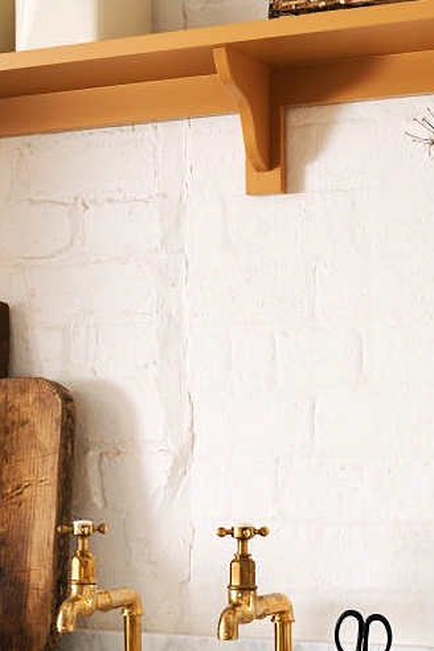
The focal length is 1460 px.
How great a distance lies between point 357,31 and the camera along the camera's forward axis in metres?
1.81

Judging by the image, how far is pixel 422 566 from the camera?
1868mm

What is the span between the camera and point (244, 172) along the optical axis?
2015 mm

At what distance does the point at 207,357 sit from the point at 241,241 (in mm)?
165

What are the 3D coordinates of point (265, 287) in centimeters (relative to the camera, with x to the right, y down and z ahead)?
(6, -5, 199)

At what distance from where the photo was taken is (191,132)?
205 centimetres

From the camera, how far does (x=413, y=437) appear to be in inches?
74.3

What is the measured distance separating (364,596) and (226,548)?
0.21 meters

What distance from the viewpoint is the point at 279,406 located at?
1969 millimetres

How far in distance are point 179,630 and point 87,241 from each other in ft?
1.87

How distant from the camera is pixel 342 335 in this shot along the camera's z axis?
1.94 metres

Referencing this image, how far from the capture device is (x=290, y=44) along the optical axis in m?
1.87

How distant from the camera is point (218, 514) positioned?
199cm

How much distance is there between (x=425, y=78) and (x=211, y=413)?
1.71ft

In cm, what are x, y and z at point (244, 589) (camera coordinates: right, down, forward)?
(3, 32, 176)

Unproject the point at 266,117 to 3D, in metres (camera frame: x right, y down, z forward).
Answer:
(0.06, -0.27, 1.96)

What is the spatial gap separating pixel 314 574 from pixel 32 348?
535 mm

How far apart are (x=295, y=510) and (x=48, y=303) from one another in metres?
0.48
